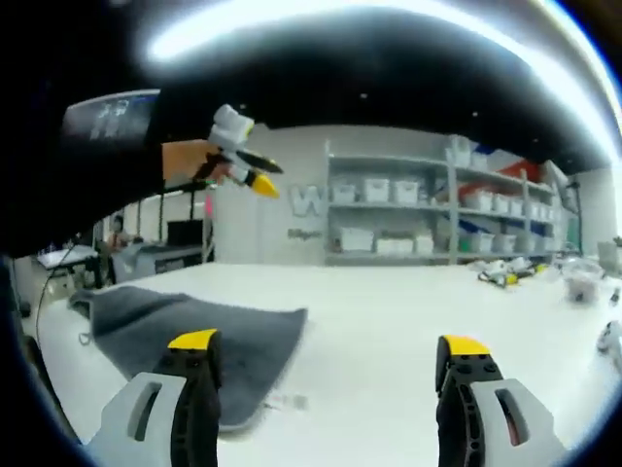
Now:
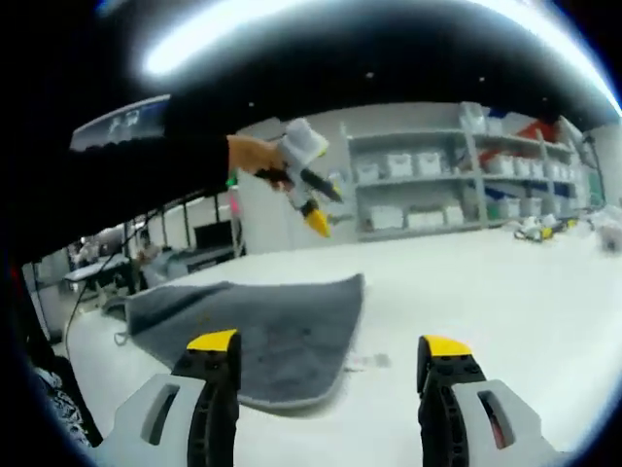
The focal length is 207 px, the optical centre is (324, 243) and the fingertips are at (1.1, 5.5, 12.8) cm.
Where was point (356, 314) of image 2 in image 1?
[289, 352]
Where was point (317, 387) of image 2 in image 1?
[238, 416]
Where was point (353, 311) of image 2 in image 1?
[287, 348]
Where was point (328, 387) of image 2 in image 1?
[248, 419]
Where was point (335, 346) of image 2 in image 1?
[262, 381]
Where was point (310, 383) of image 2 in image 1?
[233, 412]
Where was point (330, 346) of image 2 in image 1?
[258, 380]
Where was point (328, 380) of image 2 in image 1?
[248, 412]
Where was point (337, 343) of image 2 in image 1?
[264, 379]
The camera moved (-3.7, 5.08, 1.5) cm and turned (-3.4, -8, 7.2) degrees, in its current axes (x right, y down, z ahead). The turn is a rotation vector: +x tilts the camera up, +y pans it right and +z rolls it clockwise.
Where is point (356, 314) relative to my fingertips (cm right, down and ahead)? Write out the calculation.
In image 1: (289, 352)
Lens distortion: too large to triangulate
Depth ≈ 27.4 cm
Right of the camera ≈ 4.5 cm
Down from the camera ≈ 10.0 cm
From the fingertips = (right, down, depth) − fingertips = (4.5, 10.0, 27.4) − (1.1, 5.5, 12.8) = (3.4, 4.5, 14.6) cm
Would closing now pinch that exact spot? no
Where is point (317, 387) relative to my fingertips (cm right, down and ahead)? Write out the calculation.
In image 1: (238, 416)
Lens distortion: too large to triangulate
Depth ≈ 14.0 cm
Right of the camera ≈ -0.6 cm
Down from the camera ≈ 11.9 cm
From the fingertips = (right, down, depth) − fingertips = (-0.6, 11.9, 14.0) − (1.1, 5.5, 12.8) = (-1.7, 6.4, 1.2) cm
Would closing now pinch that exact spot? no
